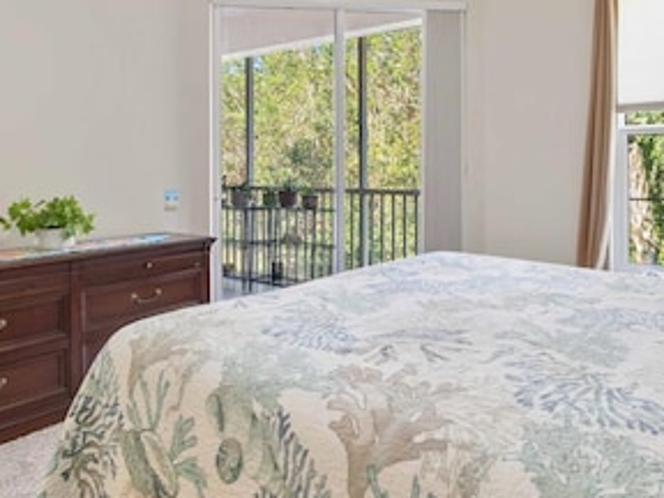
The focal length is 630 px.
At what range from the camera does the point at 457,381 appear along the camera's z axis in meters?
1.12

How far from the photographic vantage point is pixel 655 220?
3.50 meters

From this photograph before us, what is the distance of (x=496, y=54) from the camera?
3.94 meters

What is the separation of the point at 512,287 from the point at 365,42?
2.66m

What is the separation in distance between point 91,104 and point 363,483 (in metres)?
3.07

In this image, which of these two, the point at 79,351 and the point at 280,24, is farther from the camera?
the point at 280,24

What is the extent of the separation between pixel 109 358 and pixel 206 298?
208 centimetres

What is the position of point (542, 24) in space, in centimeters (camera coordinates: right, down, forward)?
(133, -141, 369)

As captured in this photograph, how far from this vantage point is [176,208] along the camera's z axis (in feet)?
13.0

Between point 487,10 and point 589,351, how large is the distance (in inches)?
129

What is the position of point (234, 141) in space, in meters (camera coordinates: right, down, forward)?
(-0.62, -0.72, 4.14)

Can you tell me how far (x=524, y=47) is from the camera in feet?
12.5

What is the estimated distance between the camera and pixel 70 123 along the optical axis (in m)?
3.43

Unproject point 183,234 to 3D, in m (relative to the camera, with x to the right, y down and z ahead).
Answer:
(-0.85, -0.11, 3.87)

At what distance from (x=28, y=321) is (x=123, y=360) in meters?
1.66

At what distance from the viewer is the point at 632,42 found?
3.36 metres

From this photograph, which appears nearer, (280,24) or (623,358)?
(623,358)

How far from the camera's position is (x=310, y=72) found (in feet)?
13.3

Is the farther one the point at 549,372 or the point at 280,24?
the point at 280,24

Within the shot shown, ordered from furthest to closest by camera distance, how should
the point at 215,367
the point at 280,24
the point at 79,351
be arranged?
the point at 280,24
the point at 79,351
the point at 215,367

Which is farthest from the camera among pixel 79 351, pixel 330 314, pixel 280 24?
pixel 280 24

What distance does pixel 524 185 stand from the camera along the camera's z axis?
155 inches

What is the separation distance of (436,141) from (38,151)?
7.62ft
